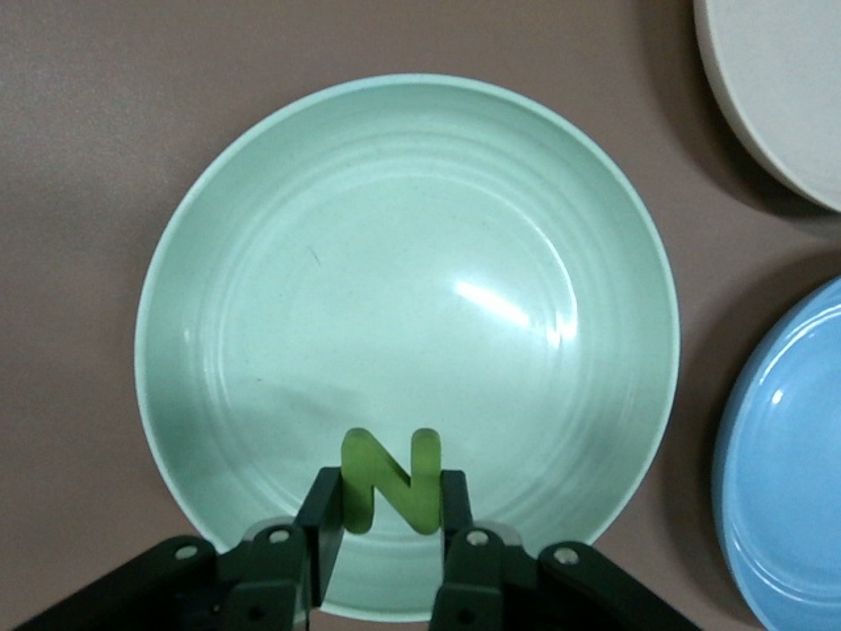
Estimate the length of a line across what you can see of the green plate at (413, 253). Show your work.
True size ≈ 19.4 cm
Edges: (140, 309), (677, 316)
Size in the image = sqrt((677 - 140)^2 + (316 - 309)^2) = 537 px
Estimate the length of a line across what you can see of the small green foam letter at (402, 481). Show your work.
True size ≈ 2.8 cm
Edges: (343, 481), (439, 481)
Size in the image = 439 - 343 = 96 px
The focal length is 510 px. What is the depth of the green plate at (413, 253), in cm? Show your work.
Depth = focal length * true size / size in the image = 510 * 19.4 / 537 = 18.4 cm
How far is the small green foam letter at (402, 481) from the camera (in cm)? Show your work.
Depth = focal length * true size / size in the image = 510 * 2.8 / 96 = 14.9 cm
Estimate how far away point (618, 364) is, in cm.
21.3
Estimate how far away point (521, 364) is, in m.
0.21
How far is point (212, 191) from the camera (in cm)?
16.4
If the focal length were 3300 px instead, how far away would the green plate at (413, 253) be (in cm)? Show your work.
Depth = focal length * true size / size in the image = 3300 * 19.4 / 537 = 119.2 cm
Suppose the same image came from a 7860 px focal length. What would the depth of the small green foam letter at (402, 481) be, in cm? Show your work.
Depth = focal length * true size / size in the image = 7860 * 2.8 / 96 = 229.2 cm
